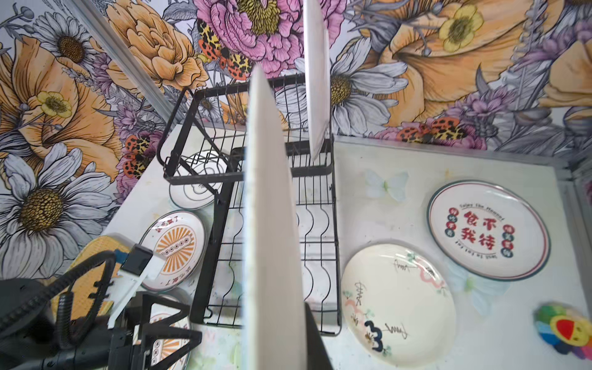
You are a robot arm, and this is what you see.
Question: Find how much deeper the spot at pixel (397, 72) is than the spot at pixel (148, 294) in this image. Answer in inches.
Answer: 4.1 inches.

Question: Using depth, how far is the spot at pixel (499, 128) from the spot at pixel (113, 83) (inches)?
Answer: 41.3 inches.

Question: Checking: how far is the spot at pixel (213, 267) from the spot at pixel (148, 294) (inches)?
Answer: 5.7 inches.

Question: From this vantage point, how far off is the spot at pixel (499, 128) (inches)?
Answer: 18.5 inches.

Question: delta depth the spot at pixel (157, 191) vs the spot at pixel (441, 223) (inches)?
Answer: 8.5 inches.

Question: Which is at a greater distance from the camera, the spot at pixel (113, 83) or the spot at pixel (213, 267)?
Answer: The spot at pixel (113, 83).

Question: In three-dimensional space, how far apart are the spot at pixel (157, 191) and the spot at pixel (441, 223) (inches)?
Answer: 30.8 inches.

